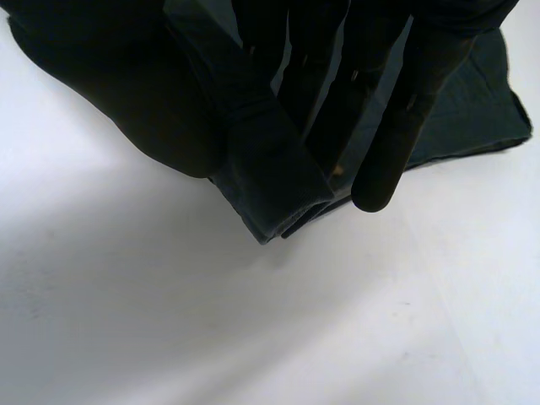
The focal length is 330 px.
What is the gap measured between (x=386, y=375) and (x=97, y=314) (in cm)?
19.6

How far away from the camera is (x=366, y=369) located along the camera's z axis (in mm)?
229

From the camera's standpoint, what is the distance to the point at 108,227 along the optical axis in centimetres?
19.6

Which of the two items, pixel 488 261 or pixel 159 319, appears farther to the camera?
pixel 488 261

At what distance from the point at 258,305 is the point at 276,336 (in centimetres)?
2.3

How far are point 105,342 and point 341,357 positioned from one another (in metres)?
0.149

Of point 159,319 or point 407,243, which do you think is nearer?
point 159,319

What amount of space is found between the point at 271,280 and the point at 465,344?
17.4 centimetres

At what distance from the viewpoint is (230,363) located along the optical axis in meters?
0.202

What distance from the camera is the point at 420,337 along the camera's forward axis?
0.817 feet

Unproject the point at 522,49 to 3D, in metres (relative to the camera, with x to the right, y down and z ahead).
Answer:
(0.309, -0.182, 0.398)

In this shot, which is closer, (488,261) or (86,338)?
(86,338)

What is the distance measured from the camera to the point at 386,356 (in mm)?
236

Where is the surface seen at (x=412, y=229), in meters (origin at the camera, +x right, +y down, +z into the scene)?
(0.118, 0.024, 0.270)

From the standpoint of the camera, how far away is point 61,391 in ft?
0.576

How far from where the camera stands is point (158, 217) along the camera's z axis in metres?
0.205

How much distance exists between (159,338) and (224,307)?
41 mm

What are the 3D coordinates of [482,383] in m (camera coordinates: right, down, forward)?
(0.170, 0.145, 0.260)

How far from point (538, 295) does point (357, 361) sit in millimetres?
210

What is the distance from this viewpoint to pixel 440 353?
0.829 feet

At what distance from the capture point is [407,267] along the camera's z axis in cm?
25.8
